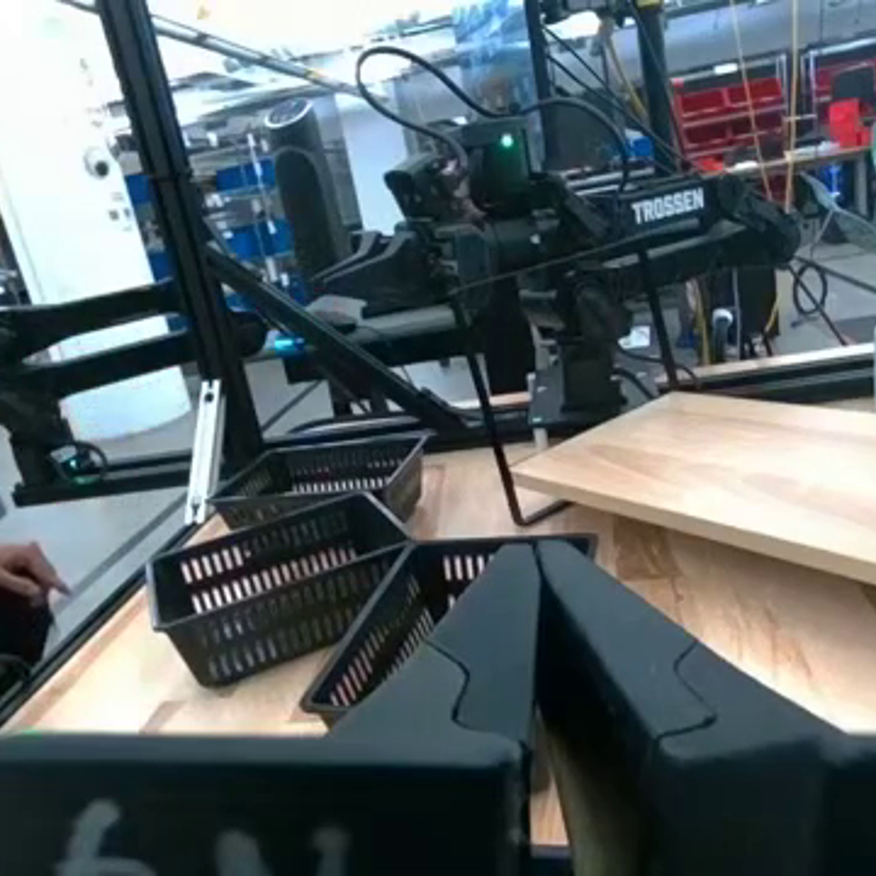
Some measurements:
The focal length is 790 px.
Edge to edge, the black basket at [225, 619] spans 0.147 metres.
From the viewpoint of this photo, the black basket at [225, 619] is 0.468 metres away.
